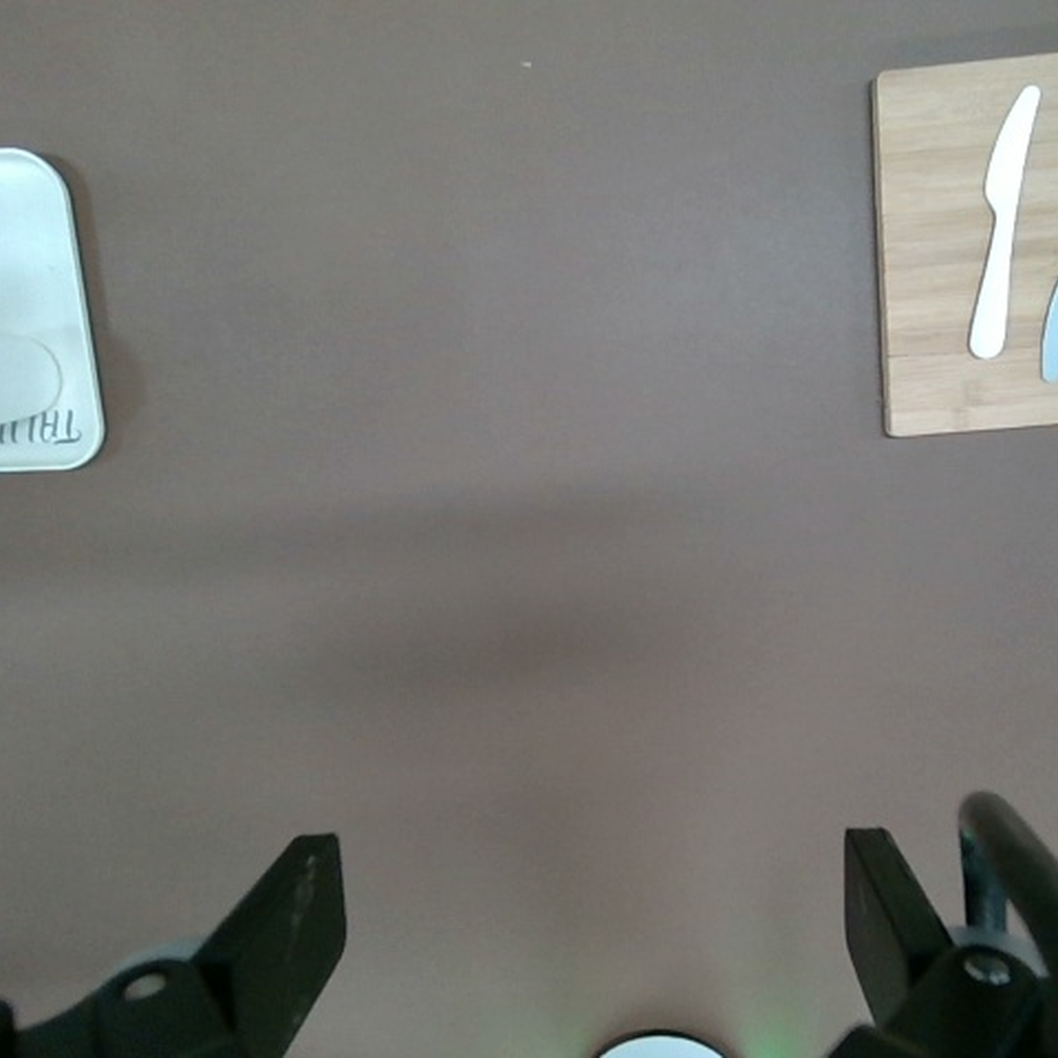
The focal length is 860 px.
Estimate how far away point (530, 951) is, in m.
0.691
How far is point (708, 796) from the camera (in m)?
0.662
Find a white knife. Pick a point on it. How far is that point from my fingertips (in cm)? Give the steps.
Where the fingertips would meet: at (592, 843), depth ~ 16.4 cm
White knife: at (1012, 142), depth ~ 55.6 cm
Forward = object depth - fingertip depth = 55.6 - 16.4 = 39.2 cm
Right of the fingertips ~ 25.0 cm
Down from the fingertips ~ -31.6 cm
Distance = sqrt(forward**2 + right**2 + down**2) = sqrt(39.2**2 + 25.0**2 + (-31.6)**2) = 56.2 cm
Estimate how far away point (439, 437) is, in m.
0.616
